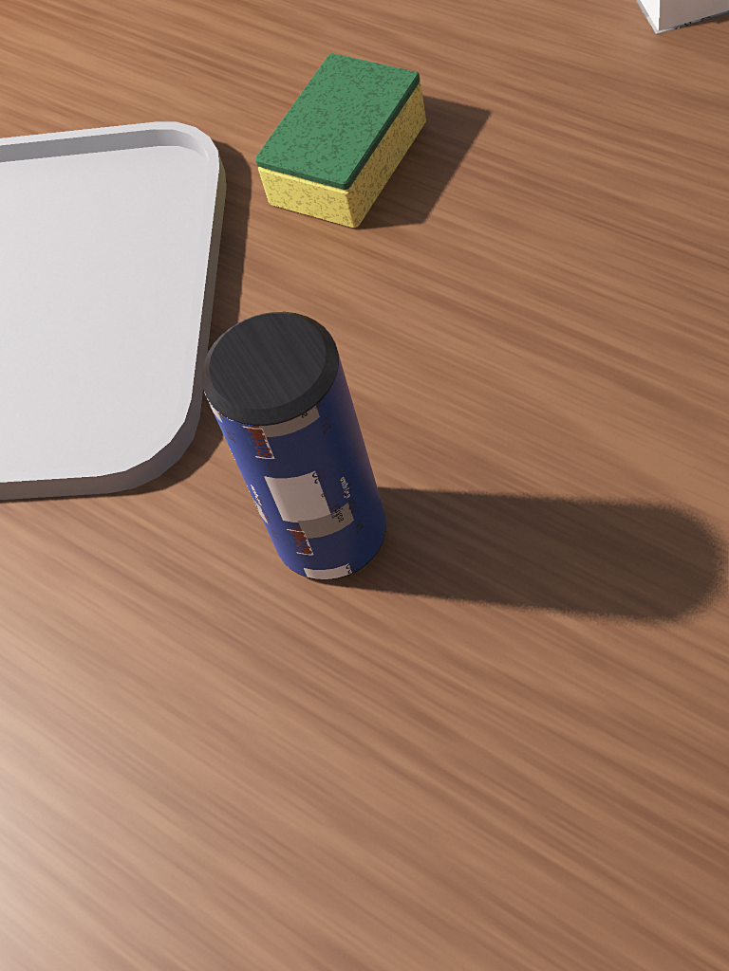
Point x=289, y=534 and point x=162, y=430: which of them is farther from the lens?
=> Point x=162, y=430.
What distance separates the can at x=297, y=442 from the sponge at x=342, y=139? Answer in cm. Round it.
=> 26 cm.
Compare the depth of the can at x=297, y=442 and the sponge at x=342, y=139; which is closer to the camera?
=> The can.
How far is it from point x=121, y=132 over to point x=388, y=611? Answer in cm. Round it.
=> 35 cm.
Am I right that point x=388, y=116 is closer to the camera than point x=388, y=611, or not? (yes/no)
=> No.
